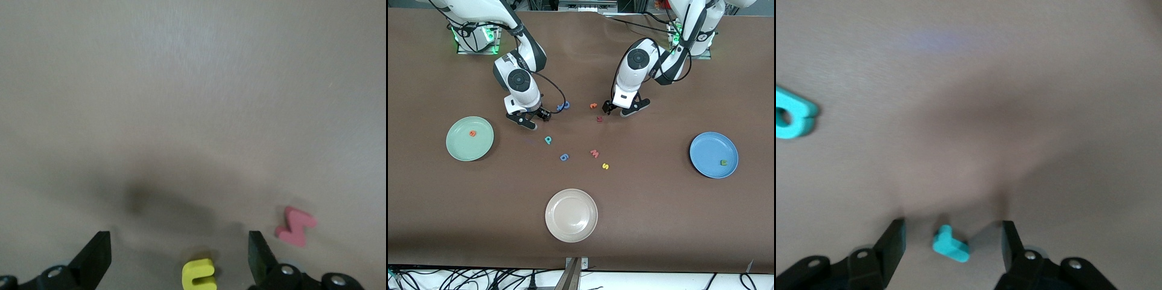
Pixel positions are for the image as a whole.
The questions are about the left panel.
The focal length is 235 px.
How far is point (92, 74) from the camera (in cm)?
14.6
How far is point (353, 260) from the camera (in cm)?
17.5
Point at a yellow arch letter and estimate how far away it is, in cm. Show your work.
Position in the image: (199, 275)
Edges: (182, 273), (214, 273)
Size in pixels = 214 - 182 = 32 px
Actual size ≈ 2.3 cm
Depth = focal length × actual size / size in pixels = 235 × 2.3 / 32 = 16.9 cm
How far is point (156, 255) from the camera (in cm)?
16.5
